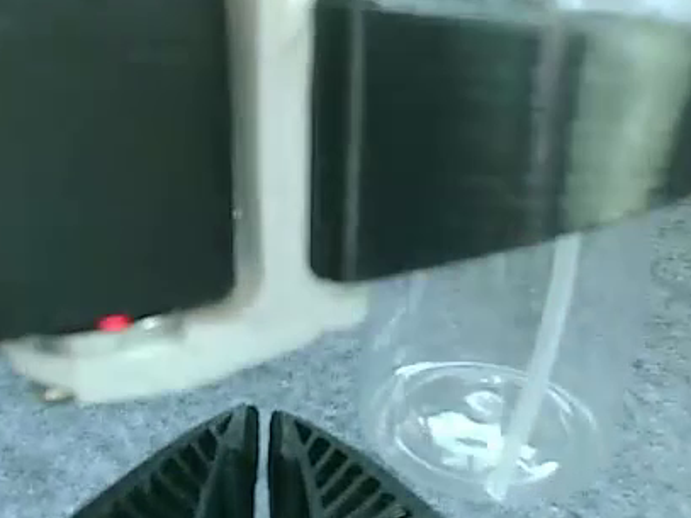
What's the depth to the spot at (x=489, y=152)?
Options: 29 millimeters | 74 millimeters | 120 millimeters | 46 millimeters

74 millimeters

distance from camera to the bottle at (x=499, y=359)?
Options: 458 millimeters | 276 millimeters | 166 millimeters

276 millimeters

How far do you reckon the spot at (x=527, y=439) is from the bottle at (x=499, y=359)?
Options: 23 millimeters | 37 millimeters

37 millimeters

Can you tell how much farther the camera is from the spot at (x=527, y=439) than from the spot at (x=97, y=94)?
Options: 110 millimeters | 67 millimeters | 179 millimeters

179 millimeters

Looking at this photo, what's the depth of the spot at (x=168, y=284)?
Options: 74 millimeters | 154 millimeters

74 millimeters

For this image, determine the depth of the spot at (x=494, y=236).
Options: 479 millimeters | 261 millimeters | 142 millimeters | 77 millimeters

77 millimeters

